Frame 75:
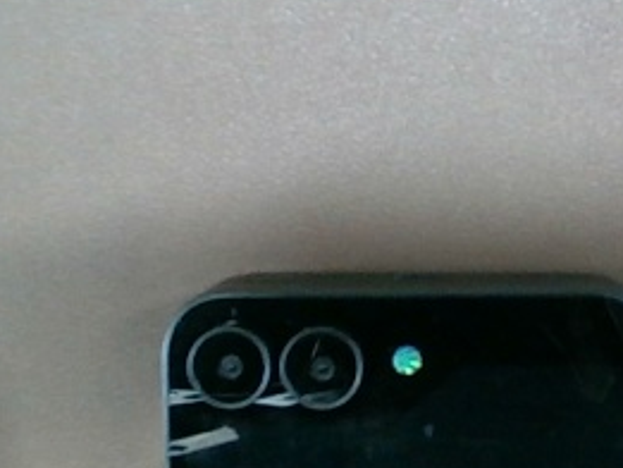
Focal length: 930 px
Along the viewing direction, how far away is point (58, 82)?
15.1 cm
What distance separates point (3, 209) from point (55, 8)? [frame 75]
3.3 cm
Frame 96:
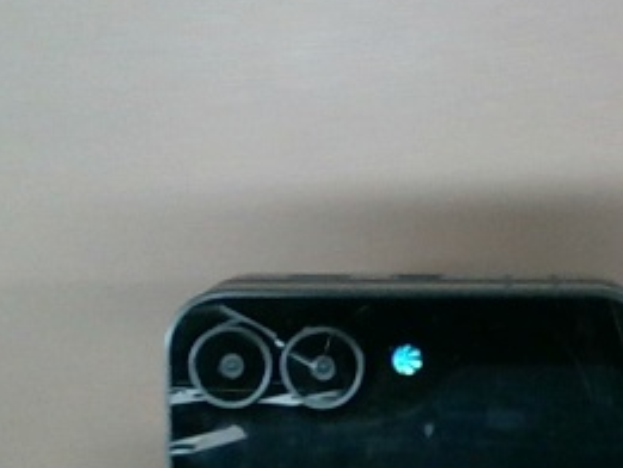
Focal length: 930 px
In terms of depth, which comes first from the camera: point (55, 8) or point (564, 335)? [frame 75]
point (564, 335)
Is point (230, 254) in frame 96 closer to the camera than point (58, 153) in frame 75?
no
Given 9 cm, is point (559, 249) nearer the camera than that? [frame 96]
no
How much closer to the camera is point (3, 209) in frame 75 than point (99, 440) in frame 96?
8.8 cm
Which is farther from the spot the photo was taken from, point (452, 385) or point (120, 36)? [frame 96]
point (120, 36)
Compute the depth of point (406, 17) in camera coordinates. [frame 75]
14.1 cm
